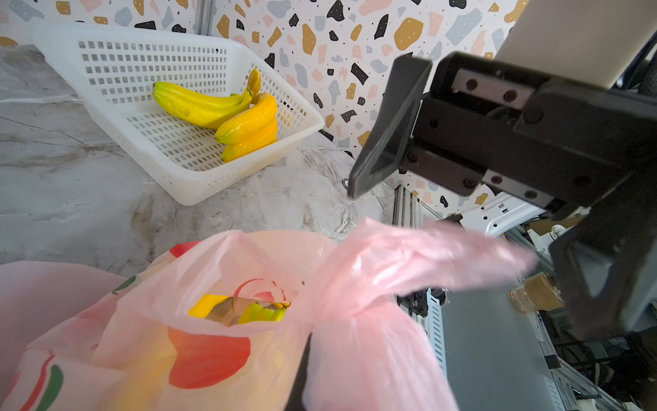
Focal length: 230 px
- If I drew a straight line from the spot at pixel 182,136 to the spot at pixel 105,183, how long would it be?
A) 14.0 cm B) 28.4 cm C) 57.6 cm
- A) 14.0 cm
- What's the z-distance of the spot at pixel 182,136 from the camera?
A) 23.4 cm B) 40.3 cm
- B) 40.3 cm
- Where along the depth axis is the spot at pixel 192,134, counting from the camera?
A) 22.4 cm B) 78.6 cm C) 147.2 cm D) 42.0 cm
- D) 42.0 cm
- Tell me the distance from the viewpoint to the spot at pixel 105,183.
A) 30.2 cm B) 79.7 cm C) 49.0 cm D) 18.5 cm
- A) 30.2 cm
- Quick sanity check: the spot at pixel 349,374 more than 3 cm out from the camera?
A) No B) Yes
- B) Yes
- How far is the spot at pixel 291,132 away from the spot at pixel 349,374?
A) 73.8 cm B) 50.9 cm
- B) 50.9 cm
- What depth would a depth sensor at the camera report for the spot at pixel 476,380?
A) 44.6 cm B) 27.5 cm
- A) 44.6 cm
